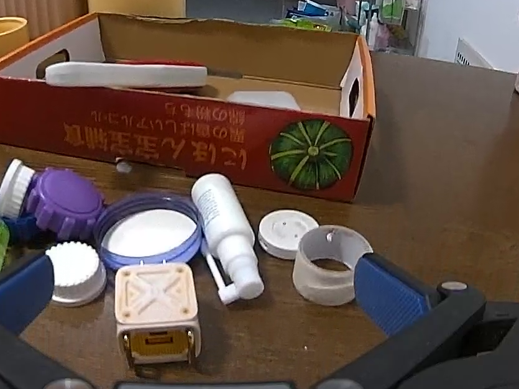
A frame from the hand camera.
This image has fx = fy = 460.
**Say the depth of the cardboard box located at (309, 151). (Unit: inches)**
12.5 inches

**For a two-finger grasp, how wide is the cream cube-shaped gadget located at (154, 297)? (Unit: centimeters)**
3.8 centimeters

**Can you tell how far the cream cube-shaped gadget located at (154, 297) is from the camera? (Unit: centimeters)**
21.4 centimeters

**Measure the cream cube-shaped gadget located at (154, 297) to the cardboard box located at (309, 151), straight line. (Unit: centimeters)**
15.9 centimeters

